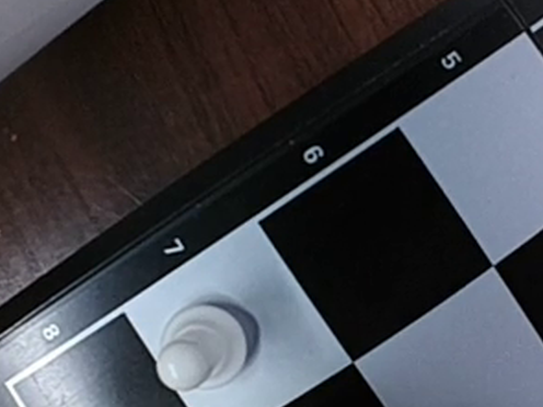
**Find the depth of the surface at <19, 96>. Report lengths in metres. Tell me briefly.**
The surface at <19, 96> lies at roughly 0.139 m from the camera.

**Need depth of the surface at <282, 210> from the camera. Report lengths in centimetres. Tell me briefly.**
The z-distance from the camera to the surface at <282, 210> is 11.5 cm.

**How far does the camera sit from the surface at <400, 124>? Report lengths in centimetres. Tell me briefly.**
Along the camera's viewing axis, the surface at <400, 124> is 11.3 cm out.

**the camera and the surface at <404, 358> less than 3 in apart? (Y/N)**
N

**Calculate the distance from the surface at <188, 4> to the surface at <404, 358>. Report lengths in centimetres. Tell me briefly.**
distance from the surface at <188, 4> to the surface at <404, 358> is roughly 8.8 cm

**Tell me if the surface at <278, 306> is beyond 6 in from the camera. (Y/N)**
N

